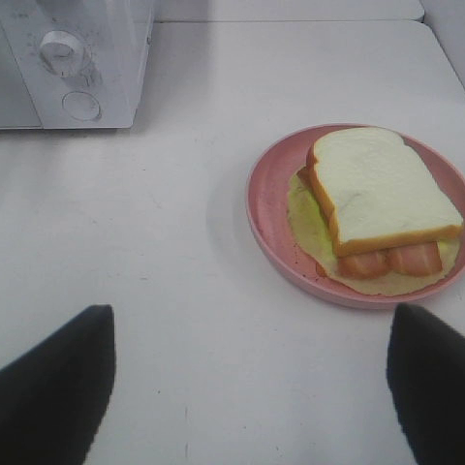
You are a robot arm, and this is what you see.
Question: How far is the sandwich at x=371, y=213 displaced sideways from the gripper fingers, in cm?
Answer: That's 10.2 cm to the right.

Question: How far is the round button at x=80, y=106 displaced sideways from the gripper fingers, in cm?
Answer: That's 16.4 cm to the left.

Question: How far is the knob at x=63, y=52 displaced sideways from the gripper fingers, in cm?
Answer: That's 15.7 cm to the left.

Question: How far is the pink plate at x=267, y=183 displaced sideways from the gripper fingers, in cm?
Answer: That's 2.1 cm to the right.

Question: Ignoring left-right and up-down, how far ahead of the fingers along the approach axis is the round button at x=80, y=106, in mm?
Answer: Around 393 mm forward.

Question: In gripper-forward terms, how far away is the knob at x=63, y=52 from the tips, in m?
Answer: Approx. 0.345 m.

